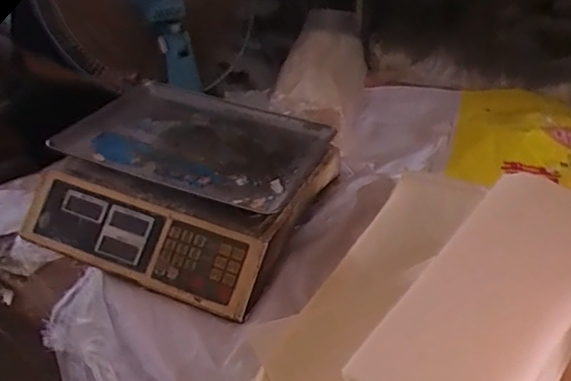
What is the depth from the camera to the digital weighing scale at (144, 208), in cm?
70.5
